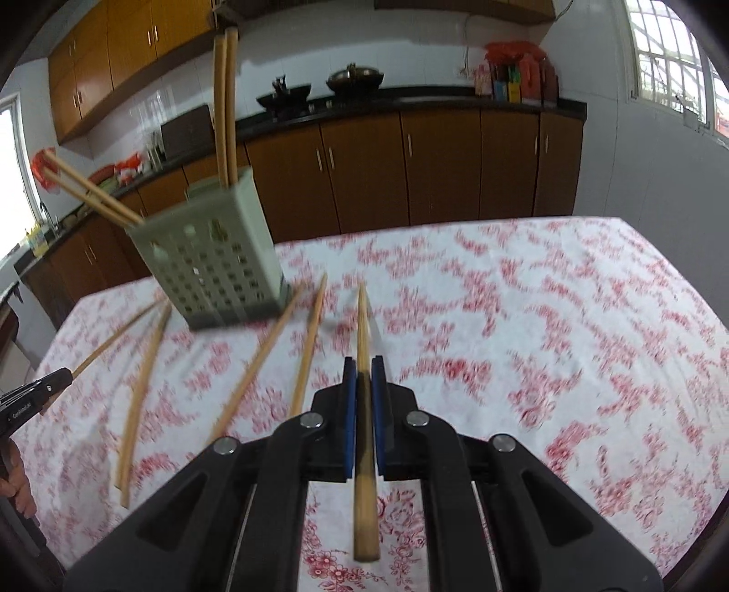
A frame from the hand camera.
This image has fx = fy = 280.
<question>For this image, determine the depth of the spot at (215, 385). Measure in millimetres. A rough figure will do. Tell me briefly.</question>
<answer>Maybe 225 mm.</answer>
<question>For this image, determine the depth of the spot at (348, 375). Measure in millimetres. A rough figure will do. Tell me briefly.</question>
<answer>Maybe 107 mm.</answer>
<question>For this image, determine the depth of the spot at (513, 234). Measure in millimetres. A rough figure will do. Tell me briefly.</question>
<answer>Maybe 356 mm.</answer>
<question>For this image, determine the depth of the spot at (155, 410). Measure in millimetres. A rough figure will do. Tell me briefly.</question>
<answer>Maybe 204 mm.</answer>
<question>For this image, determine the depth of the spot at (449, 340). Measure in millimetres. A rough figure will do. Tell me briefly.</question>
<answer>Maybe 235 mm.</answer>
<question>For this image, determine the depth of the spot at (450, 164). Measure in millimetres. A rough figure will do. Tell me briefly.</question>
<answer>Maybe 1287 mm.</answer>
